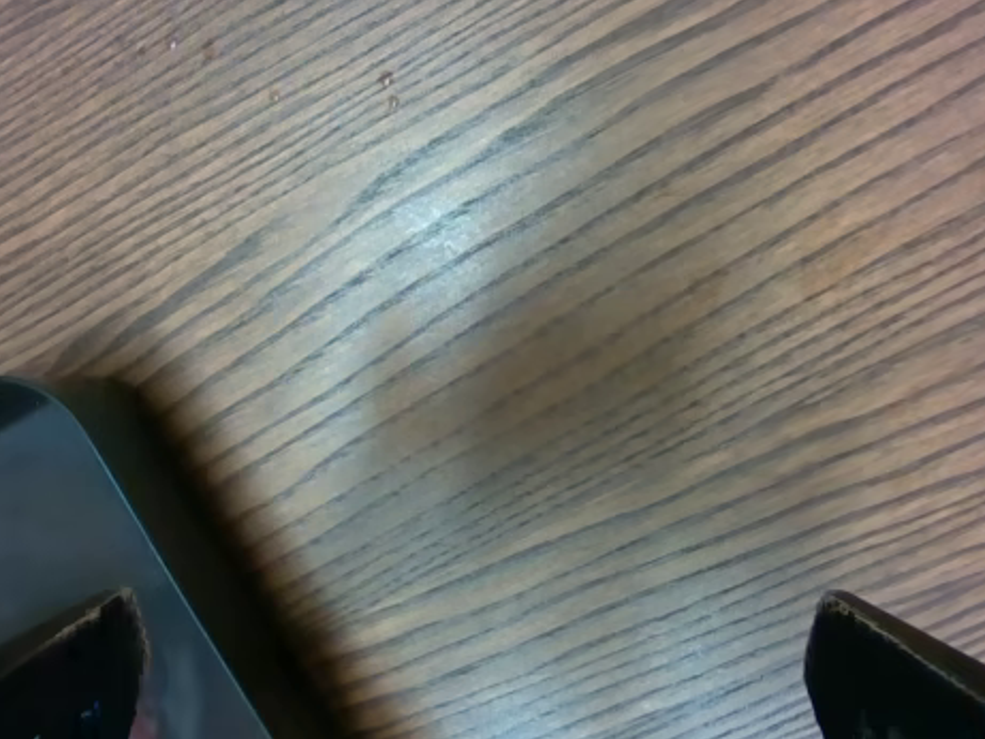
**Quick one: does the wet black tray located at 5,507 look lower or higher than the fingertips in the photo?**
In the photo, the wet black tray located at 5,507 appears higher than the fingertips.

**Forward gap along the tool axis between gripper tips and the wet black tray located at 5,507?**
Around 4.2 in forward.

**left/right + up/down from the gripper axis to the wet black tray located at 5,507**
It's 5.8 in to the left and 2.3 in down in the gripper's frame.

